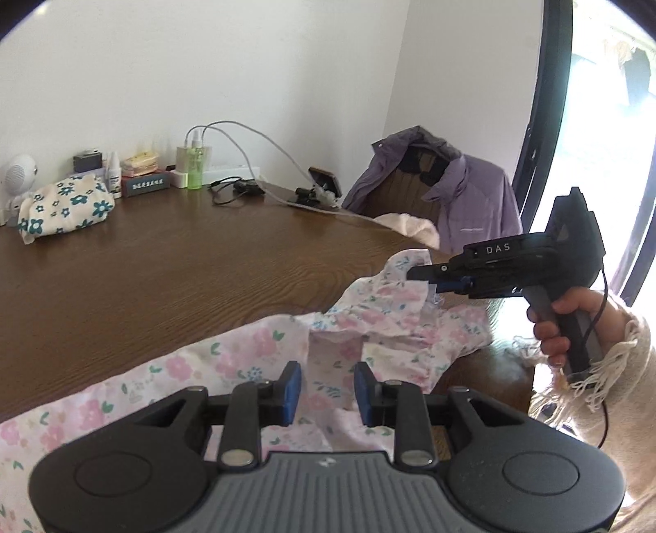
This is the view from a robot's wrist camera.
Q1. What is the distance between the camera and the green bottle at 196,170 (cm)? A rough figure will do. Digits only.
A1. 55

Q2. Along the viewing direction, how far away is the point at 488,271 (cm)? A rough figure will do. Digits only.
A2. 24

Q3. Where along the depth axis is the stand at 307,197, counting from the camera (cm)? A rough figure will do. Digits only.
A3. 54

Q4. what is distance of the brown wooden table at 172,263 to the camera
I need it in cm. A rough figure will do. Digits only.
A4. 30

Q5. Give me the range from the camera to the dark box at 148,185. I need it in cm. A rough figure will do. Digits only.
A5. 50

